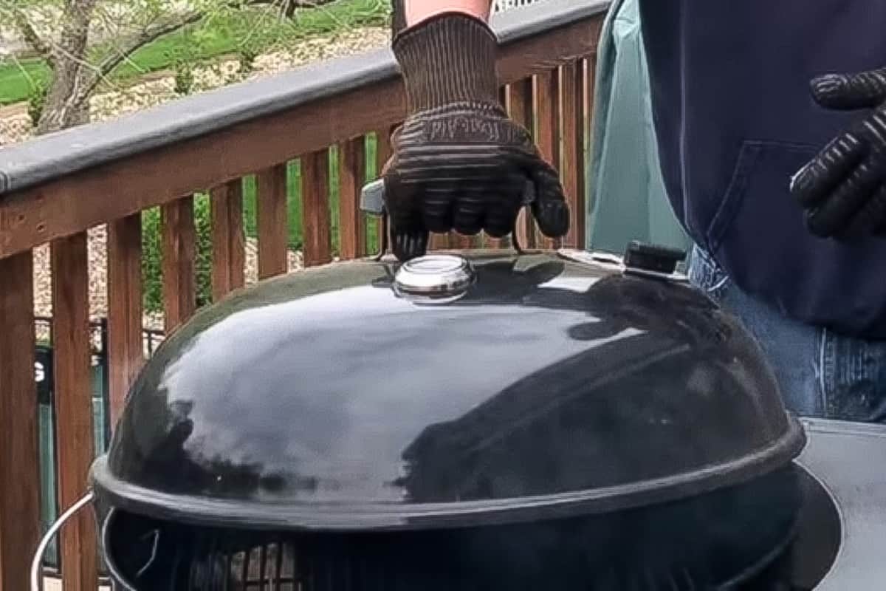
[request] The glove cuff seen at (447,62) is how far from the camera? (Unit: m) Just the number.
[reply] 2.80
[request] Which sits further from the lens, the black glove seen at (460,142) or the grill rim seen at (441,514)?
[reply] black glove
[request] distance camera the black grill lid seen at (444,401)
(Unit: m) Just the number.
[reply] 2.24
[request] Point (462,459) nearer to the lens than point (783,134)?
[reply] Yes
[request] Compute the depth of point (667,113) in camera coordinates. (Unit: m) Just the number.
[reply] 3.15
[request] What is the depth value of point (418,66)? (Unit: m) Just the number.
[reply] 2.83
